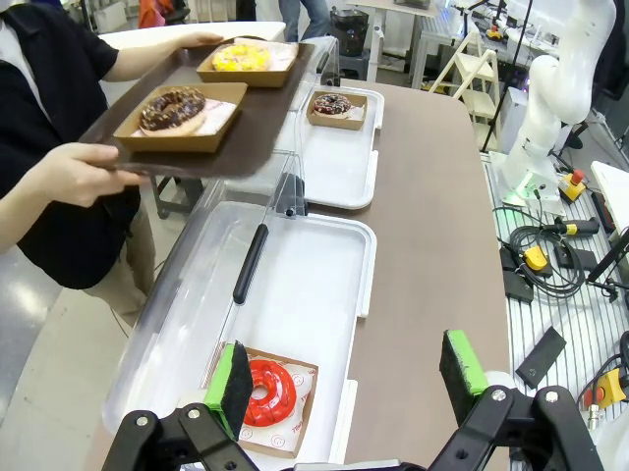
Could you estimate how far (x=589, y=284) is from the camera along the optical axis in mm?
654

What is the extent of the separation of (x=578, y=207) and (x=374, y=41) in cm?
155.2

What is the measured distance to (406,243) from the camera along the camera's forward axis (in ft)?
2.059

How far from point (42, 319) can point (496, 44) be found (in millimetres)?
3020

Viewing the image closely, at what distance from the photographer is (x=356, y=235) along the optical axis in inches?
24.24

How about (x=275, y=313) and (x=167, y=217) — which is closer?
(x=275, y=313)

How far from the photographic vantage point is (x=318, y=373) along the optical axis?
47.5cm

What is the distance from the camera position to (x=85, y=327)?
140.5cm

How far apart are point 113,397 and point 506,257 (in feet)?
2.776

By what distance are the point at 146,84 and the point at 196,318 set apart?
0.404 m

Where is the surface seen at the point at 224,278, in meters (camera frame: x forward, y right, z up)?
(0.568, -0.146, -0.062)

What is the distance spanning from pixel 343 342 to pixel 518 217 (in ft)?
2.231

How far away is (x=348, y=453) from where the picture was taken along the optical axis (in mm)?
410

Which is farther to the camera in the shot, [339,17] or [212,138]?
[339,17]

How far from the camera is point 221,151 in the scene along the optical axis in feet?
1.341

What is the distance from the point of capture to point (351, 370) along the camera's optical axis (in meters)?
0.483

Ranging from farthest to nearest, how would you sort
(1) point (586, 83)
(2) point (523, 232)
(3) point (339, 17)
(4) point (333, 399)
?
(3) point (339, 17) → (2) point (523, 232) → (1) point (586, 83) → (4) point (333, 399)

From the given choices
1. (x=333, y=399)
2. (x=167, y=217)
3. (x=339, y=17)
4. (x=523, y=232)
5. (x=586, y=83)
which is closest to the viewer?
(x=333, y=399)

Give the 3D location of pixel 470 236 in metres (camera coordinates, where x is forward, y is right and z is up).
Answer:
(0.643, 0.301, 0.007)

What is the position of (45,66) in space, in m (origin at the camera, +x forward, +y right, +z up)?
(0.420, -0.447, 0.291)

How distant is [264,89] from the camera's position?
0.499m

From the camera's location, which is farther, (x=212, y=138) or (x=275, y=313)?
(x=275, y=313)

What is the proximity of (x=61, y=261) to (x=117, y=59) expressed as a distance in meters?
0.454
